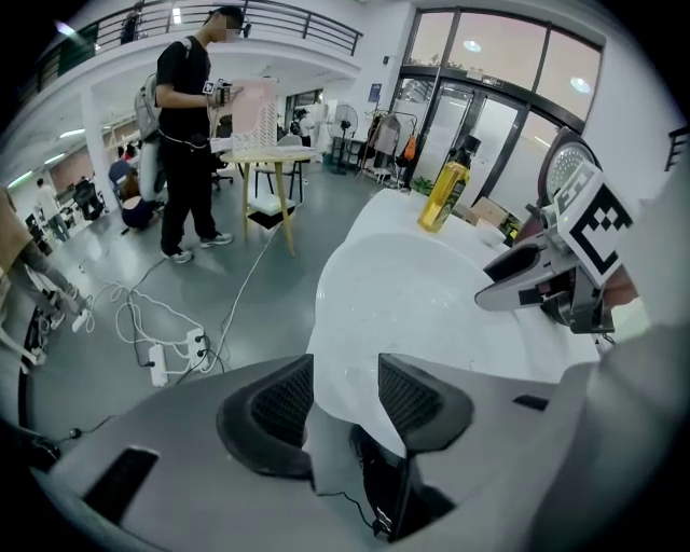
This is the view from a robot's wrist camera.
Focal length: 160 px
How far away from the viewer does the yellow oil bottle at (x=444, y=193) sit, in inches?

10.2 inches

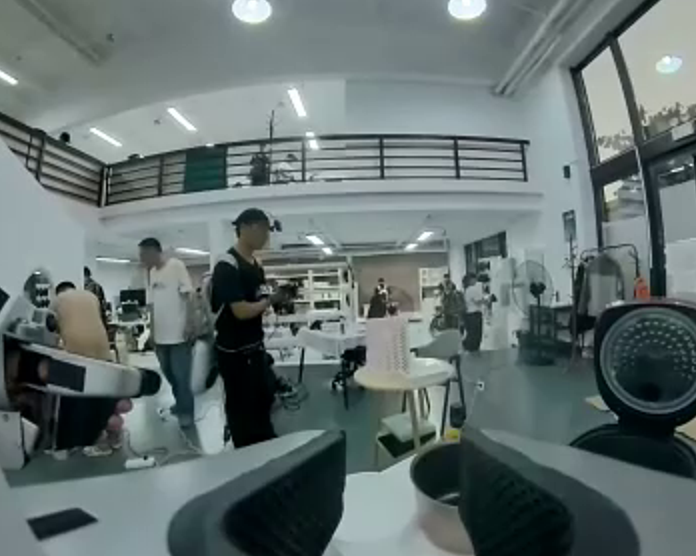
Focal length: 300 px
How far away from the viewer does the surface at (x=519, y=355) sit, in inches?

156.0 inches

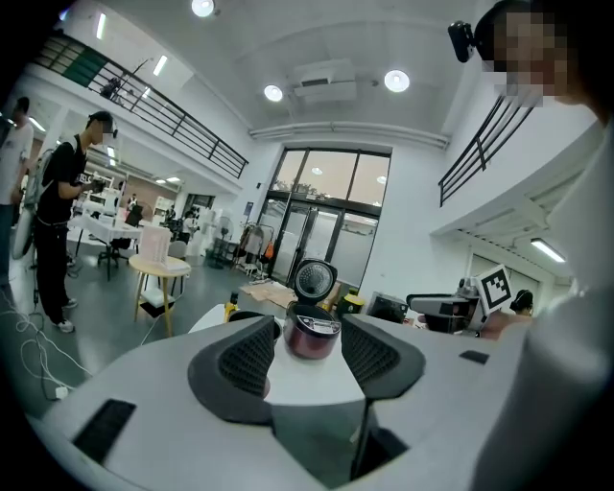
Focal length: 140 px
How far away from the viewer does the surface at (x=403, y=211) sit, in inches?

115.6 inches

